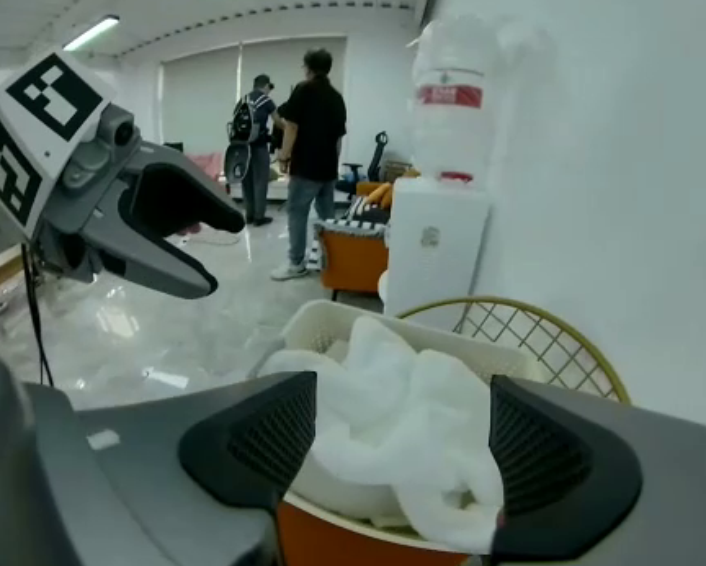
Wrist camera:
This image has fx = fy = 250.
**Question:** distance camera the point at [520, 244]
**Answer:** around 1.5 feet

**Question:** distance camera the point at [517, 108]
**Answer:** around 1.4 feet

**Question:** distance camera the point at [375, 139]
**Answer:** around 9.9 feet

**Question:** distance camera the point at [348, 113]
**Answer:** around 9.7 feet

**Question:** distance camera the point at [213, 71]
**Answer:** around 9.4 feet

